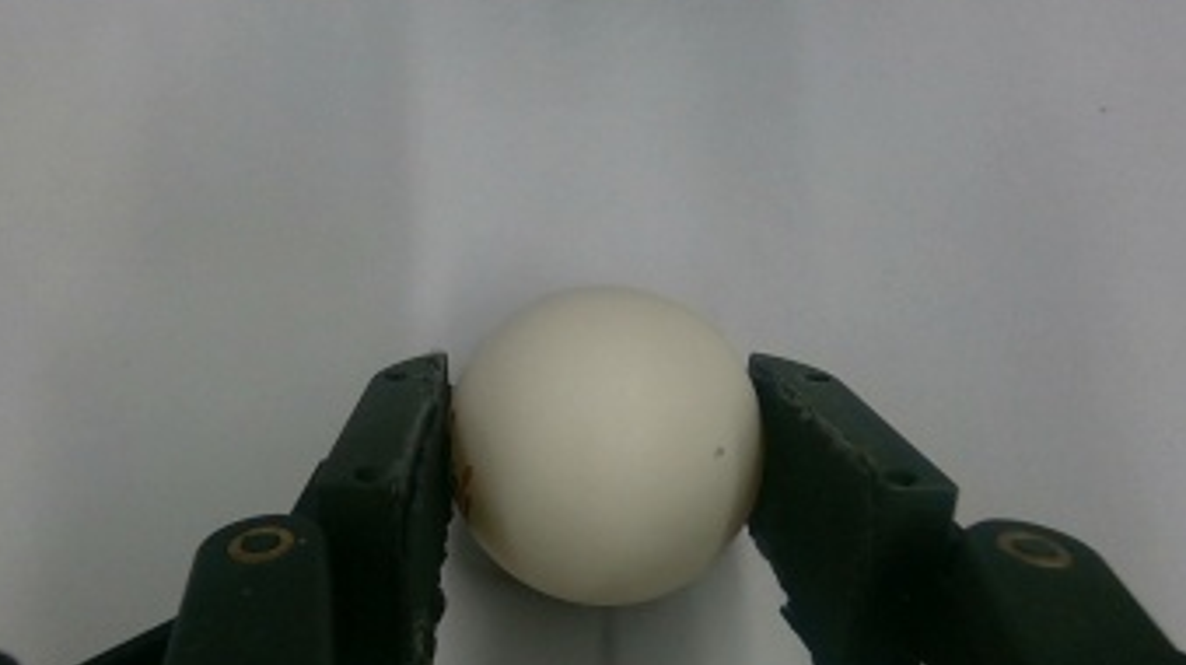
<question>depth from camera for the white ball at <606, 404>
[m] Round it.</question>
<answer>It's roughly 0.08 metres from the lens.</answer>
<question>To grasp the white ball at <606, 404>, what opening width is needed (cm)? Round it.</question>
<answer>roughly 3 centimetres</answer>
